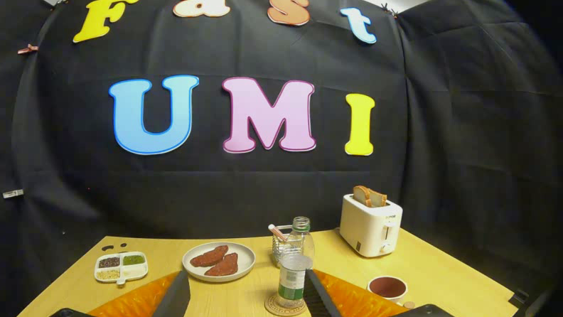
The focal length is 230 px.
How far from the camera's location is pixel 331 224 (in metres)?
0.932

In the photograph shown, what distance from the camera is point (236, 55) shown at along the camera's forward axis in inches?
31.52

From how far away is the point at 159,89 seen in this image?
0.689 m

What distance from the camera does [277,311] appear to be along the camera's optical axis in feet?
1.168

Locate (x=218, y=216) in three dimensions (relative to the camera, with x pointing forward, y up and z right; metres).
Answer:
(0.763, -0.230, -0.219)

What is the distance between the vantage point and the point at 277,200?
838mm

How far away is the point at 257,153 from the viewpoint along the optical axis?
2.668 feet

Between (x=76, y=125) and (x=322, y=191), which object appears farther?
(x=322, y=191)

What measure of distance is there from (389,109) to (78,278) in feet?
4.779

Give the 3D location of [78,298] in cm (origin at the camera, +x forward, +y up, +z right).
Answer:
(25.9, -34.0, -42.8)

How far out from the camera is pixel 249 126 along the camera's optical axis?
810 mm

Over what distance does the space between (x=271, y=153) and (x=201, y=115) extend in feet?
0.956

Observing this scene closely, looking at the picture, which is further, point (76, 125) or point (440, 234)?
point (440, 234)

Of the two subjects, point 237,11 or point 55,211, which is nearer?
point 55,211

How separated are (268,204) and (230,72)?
0.575 meters

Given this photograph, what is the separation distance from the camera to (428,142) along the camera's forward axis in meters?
1.118

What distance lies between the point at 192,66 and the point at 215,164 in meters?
0.419
